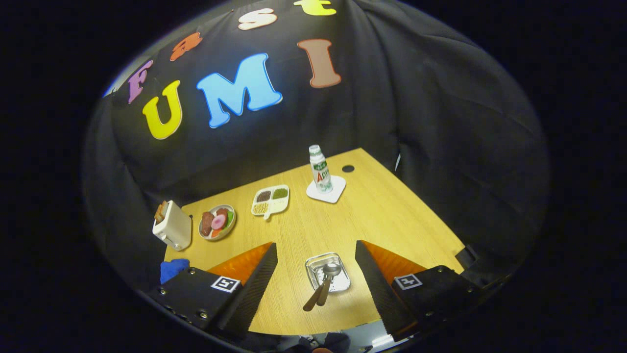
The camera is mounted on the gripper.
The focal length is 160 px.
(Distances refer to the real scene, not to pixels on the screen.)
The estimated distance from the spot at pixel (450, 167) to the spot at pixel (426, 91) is 0.37 m.
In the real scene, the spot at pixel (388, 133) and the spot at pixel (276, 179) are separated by 0.62 m, point to point.
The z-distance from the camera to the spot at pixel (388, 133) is 0.72 m.
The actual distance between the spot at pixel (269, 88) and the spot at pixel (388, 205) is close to 0.68 m.
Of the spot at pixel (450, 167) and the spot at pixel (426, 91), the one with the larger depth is the spot at pixel (450, 167).
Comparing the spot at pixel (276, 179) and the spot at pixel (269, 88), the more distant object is the spot at pixel (276, 179).
